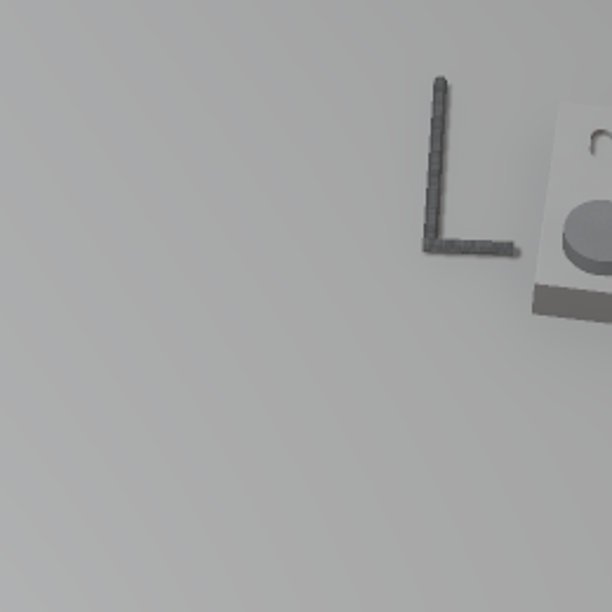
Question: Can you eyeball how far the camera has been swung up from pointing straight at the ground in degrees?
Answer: 37

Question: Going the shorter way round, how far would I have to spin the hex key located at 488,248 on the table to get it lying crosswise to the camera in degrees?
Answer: 84

